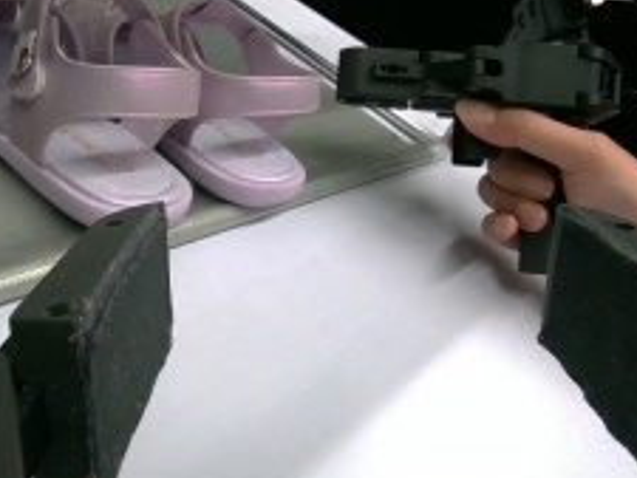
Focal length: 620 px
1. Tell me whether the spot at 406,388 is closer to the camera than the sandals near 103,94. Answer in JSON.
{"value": false}
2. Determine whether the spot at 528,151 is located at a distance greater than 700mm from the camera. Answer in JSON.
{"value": false}
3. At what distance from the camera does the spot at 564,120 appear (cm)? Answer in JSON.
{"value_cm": 30.3}
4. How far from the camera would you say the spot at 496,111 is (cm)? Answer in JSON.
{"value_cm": 29.2}
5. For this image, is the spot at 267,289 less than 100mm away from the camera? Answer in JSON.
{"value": false}
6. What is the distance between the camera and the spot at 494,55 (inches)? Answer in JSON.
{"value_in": 11.0}
